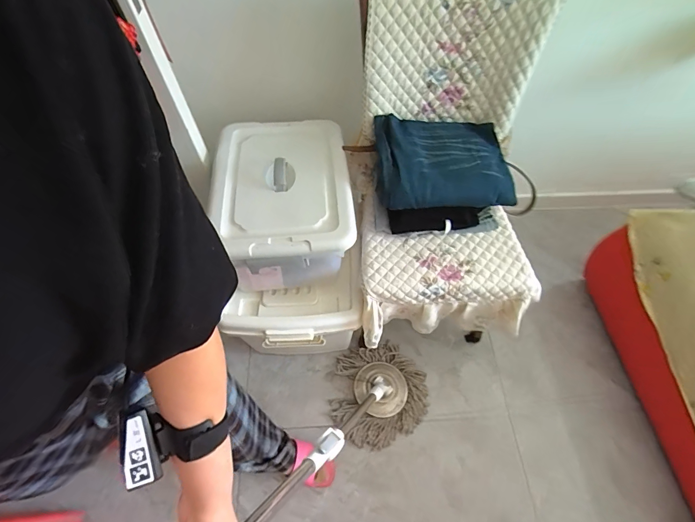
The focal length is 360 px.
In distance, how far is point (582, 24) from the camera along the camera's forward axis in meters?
0.861

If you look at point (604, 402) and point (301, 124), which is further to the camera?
point (604, 402)

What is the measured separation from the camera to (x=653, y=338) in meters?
0.993

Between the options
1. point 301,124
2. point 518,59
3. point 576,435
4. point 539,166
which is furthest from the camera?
point 539,166

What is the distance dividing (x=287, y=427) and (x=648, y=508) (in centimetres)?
99.3

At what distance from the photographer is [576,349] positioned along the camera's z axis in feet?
3.821

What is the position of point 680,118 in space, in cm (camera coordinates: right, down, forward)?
(99.5, -42.6, 107.4)

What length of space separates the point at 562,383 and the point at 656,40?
96.6 centimetres

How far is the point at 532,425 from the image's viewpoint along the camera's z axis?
42.66 inches

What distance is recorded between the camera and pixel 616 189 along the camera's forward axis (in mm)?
1351

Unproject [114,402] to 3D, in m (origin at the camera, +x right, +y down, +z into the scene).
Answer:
(-0.290, 0.176, 0.449)

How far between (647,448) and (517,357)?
0.398 metres

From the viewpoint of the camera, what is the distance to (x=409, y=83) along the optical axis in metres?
0.841

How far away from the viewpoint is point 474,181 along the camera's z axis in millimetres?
825

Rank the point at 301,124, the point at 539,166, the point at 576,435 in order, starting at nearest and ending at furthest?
the point at 301,124 < the point at 576,435 < the point at 539,166

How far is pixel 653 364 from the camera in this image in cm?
100.0

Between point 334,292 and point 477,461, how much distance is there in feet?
2.089

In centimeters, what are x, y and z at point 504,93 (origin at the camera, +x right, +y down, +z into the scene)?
(37.0, -39.2, 84.6)

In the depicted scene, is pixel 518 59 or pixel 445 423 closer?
pixel 518 59

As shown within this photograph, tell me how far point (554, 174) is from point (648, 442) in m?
0.963

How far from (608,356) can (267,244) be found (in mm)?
1122

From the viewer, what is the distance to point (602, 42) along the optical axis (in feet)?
3.040

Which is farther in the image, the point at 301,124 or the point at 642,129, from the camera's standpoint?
the point at 642,129
